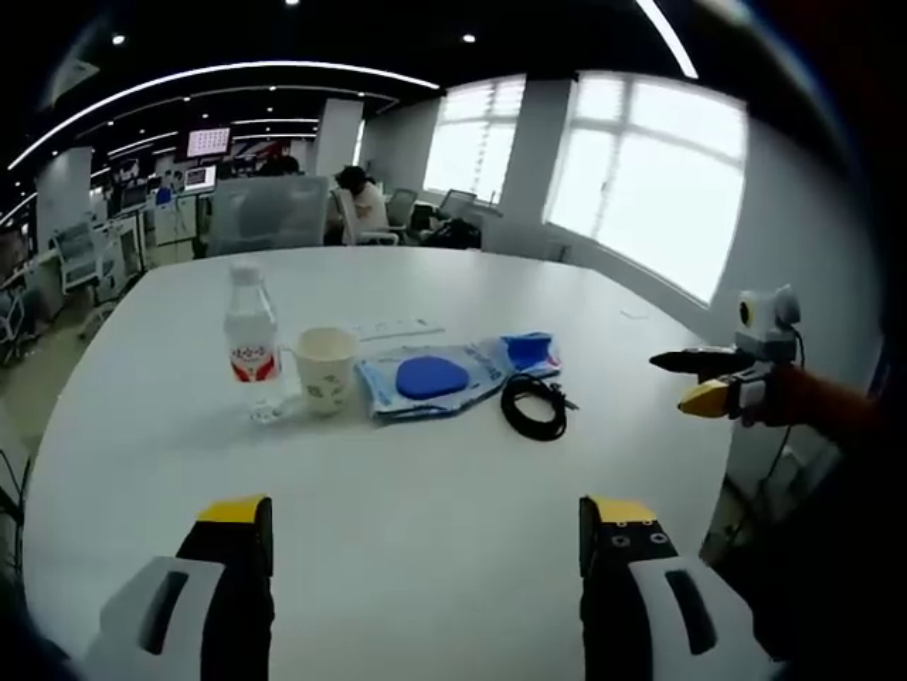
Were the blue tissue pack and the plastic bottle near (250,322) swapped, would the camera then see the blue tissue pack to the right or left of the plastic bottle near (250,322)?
left
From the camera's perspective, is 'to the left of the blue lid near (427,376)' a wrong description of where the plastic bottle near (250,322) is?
no
